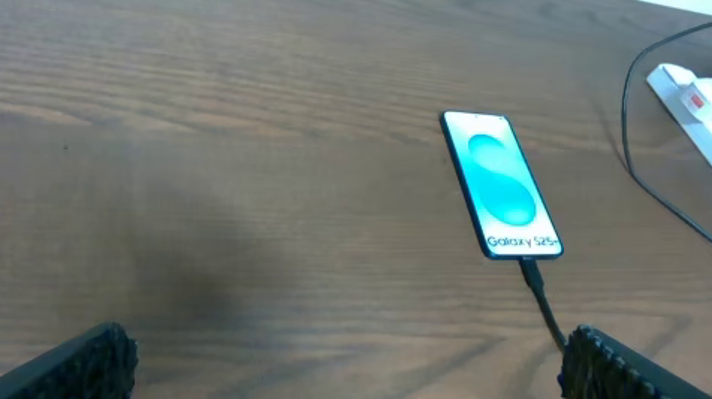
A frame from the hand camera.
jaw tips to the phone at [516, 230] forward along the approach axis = 27.1 cm.
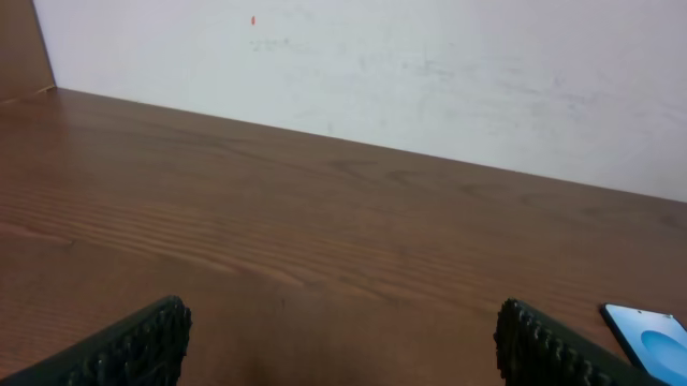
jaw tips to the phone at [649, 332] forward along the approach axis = 16.2 cm.
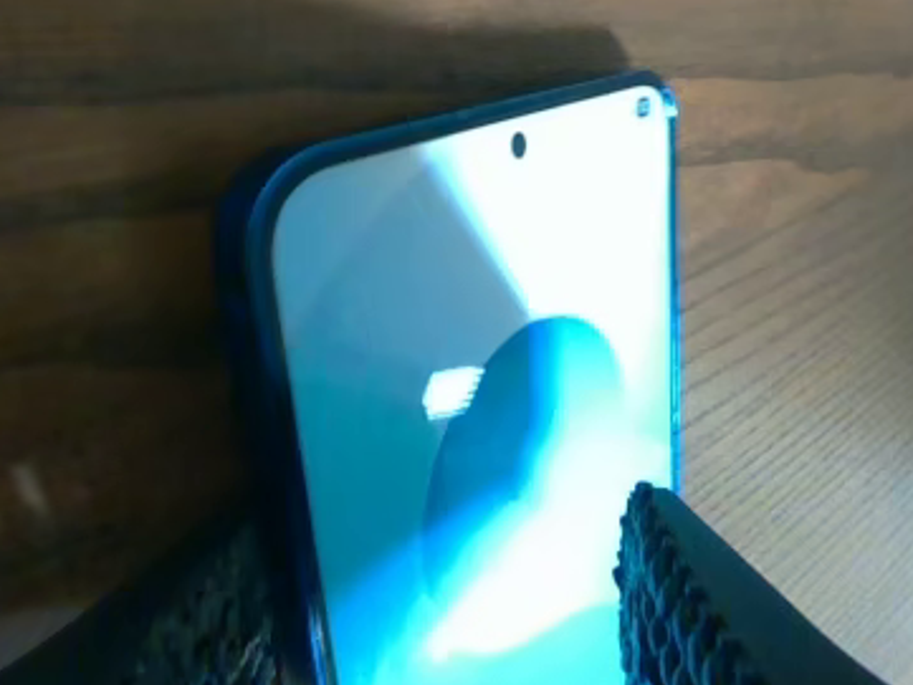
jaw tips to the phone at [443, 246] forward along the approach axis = 1.0 cm.
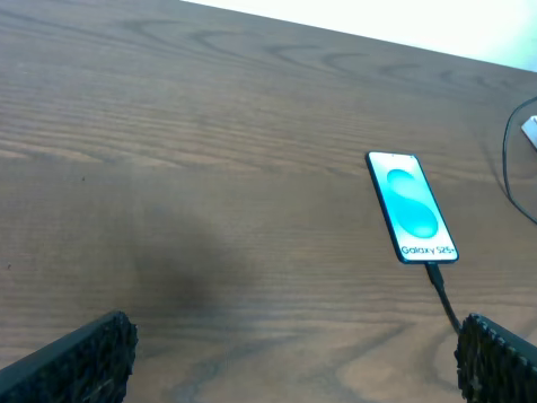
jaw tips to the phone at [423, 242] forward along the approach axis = 27.1 cm.
